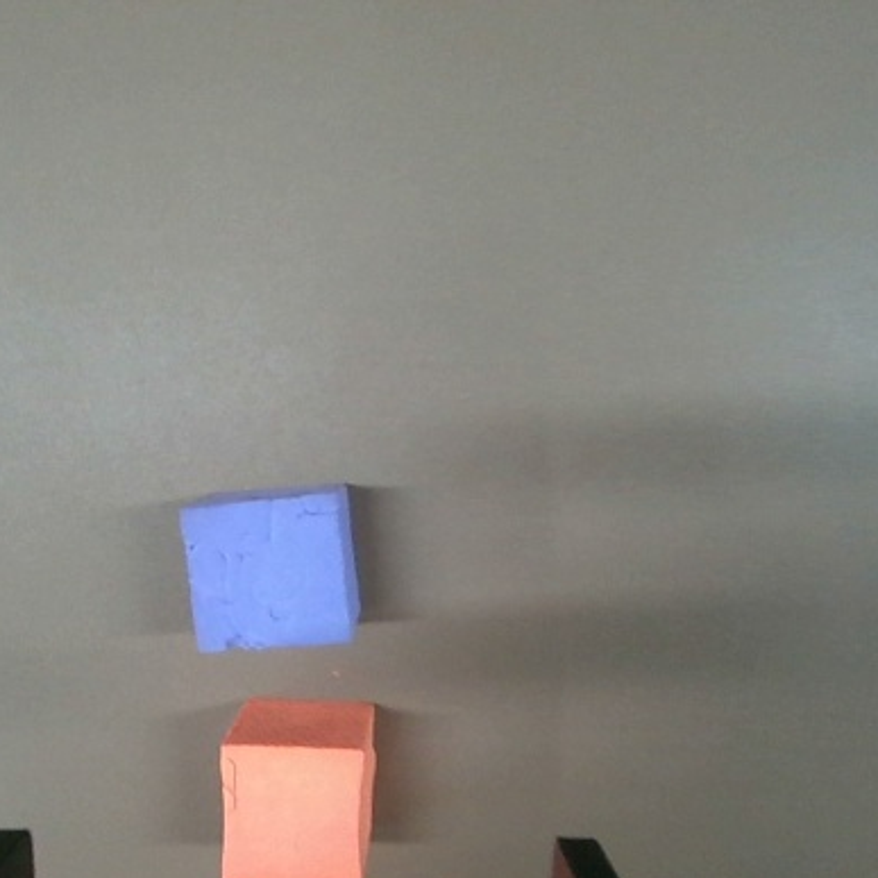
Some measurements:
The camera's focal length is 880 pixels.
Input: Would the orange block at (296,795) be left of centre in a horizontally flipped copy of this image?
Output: no
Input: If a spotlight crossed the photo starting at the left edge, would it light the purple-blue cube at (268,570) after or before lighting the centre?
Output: before
